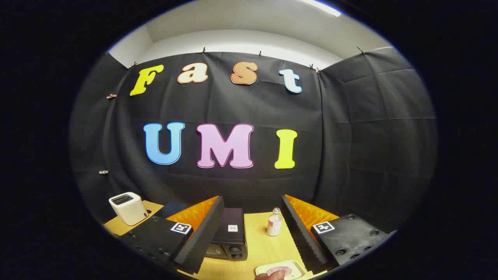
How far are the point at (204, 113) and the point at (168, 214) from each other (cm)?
67.7 centimeters
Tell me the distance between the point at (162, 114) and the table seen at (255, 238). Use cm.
99.2 centimeters
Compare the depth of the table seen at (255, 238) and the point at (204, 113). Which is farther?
the point at (204, 113)
